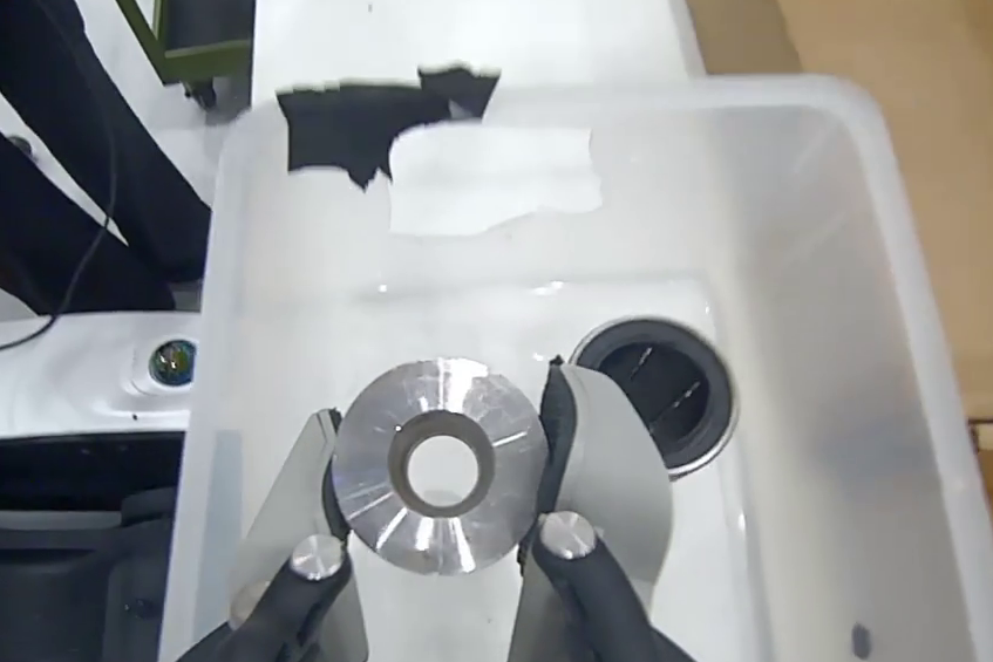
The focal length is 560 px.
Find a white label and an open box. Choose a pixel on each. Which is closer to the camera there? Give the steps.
White label: pixel (492, 185), depth ≈ 19.7 cm
Open box: pixel (961, 87), depth ≈ 26.8 cm
Compare the depths: 19.7 < 26.8
Closer to the camera: white label
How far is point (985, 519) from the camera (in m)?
0.121
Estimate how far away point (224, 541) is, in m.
0.143
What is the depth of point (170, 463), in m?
0.542
